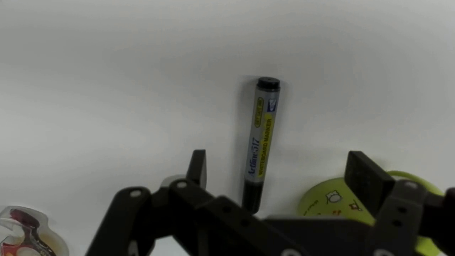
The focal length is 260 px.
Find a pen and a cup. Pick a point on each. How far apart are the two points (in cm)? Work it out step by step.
Pen: at (267, 86), depth: about 19.2 cm
Cup: at (329, 200), depth: about 22.0 cm
Gap in the image plane: about 10.7 cm
Depth gap = 22.0 - 19.2 = 2.8 cm
Straight-line distance = sqrt(gap in the image plane^2 + depth gap^2) = sqrt(10.7^2 + 2.8^2) = 11.1 cm
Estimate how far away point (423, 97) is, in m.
0.204
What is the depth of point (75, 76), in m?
0.213
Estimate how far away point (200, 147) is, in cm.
23.4
